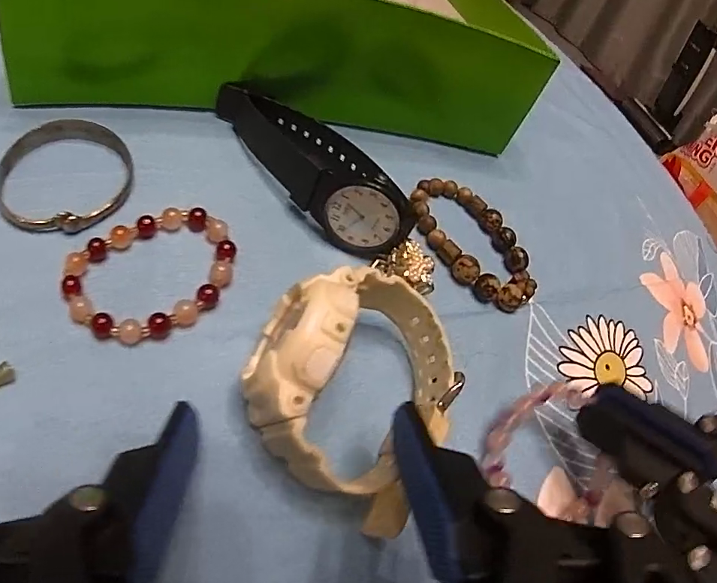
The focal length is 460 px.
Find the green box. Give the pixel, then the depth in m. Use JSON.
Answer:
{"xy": [263, 49], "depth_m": 0.182}

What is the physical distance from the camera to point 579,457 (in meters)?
0.169

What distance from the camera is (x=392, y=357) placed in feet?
0.539

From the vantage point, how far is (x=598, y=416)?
144mm

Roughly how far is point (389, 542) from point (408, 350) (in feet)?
0.221

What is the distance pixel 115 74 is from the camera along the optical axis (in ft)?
0.566

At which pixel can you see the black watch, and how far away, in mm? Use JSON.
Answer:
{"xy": [354, 200], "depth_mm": 170}

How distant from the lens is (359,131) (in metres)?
0.232

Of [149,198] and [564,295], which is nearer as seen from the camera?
[149,198]

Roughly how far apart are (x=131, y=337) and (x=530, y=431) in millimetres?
150

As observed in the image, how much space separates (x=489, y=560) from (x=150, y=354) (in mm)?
114

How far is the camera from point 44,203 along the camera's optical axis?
0.485ft

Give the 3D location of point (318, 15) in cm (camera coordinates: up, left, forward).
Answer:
(11.8, 1.3, 17.2)

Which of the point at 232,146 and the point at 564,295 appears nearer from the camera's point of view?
the point at 232,146

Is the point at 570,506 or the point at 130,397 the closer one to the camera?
the point at 130,397

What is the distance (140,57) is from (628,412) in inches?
9.53

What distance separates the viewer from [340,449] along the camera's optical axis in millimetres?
139

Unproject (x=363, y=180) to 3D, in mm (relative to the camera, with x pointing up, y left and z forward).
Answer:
(41, -2, 167)

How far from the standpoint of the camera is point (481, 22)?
0.267 meters
